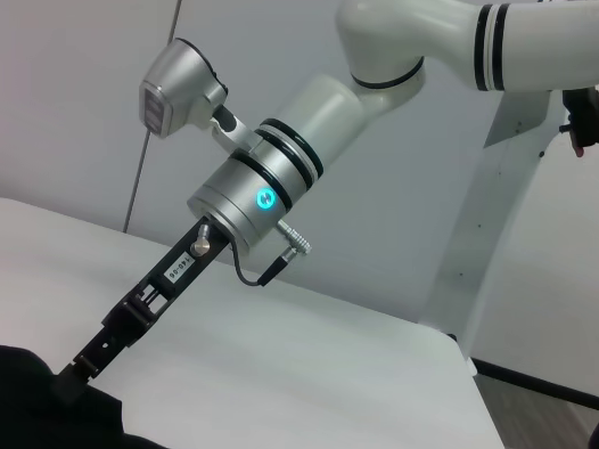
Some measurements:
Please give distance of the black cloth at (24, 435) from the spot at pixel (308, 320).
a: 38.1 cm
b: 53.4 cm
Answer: a
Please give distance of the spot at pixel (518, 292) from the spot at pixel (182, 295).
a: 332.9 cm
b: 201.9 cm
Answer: b
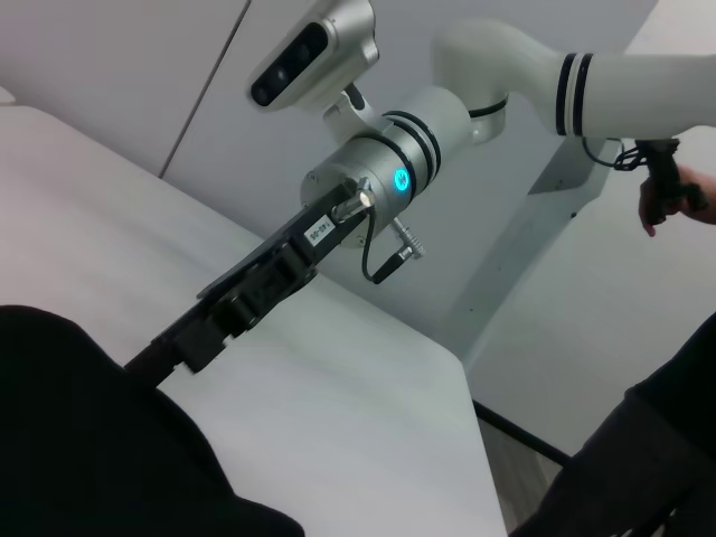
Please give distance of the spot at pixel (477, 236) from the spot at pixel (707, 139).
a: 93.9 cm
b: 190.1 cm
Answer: b
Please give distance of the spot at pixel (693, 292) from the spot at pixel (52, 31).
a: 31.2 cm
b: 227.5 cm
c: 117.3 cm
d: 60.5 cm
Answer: b
